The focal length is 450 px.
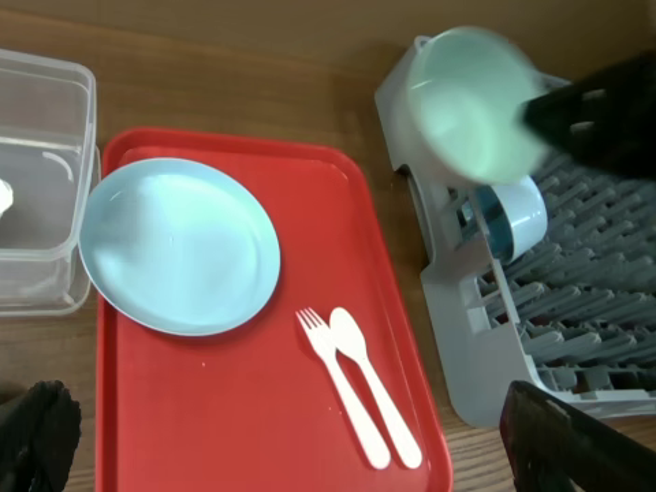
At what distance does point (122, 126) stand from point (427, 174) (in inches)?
13.07

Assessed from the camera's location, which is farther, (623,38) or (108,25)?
(623,38)

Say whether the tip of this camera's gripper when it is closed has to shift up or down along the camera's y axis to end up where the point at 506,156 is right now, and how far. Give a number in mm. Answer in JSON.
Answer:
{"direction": "up", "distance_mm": 107}

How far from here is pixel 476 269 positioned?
0.46 metres

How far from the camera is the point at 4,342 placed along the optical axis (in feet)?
1.05

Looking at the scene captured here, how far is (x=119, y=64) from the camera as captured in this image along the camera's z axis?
20.07 inches

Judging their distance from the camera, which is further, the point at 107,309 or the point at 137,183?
the point at 137,183

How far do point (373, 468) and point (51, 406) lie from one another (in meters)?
0.36

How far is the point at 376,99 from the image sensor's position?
0.67 metres

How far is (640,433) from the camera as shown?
545 mm

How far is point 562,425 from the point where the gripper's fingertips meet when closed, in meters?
0.05

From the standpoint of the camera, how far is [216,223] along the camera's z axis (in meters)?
0.45

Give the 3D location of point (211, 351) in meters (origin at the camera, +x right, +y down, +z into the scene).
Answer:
(-0.104, 0.093, 0.382)

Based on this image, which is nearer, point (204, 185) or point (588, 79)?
point (588, 79)

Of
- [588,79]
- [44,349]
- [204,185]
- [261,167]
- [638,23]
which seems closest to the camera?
[588,79]

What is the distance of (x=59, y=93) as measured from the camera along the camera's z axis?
1.210 feet

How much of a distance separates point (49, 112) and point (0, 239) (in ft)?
0.41

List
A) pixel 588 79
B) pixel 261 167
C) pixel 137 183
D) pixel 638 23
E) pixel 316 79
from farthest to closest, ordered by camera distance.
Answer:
pixel 638 23 > pixel 316 79 > pixel 261 167 > pixel 137 183 > pixel 588 79

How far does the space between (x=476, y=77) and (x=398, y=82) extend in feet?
0.91

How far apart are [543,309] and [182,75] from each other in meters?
0.51

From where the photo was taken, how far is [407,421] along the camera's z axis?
428 millimetres

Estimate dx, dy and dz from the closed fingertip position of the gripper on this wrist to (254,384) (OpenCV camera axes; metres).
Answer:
(-0.055, 0.088, 0.290)

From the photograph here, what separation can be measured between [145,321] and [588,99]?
0.36 m

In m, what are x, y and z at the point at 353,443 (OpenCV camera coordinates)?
(0.021, 0.176, 0.395)

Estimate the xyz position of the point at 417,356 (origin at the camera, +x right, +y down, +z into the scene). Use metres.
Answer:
(0.088, 0.111, 0.454)

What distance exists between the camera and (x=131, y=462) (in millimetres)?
316

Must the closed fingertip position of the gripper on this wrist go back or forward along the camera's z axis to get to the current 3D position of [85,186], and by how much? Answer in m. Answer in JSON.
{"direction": "forward", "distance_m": 0.224}
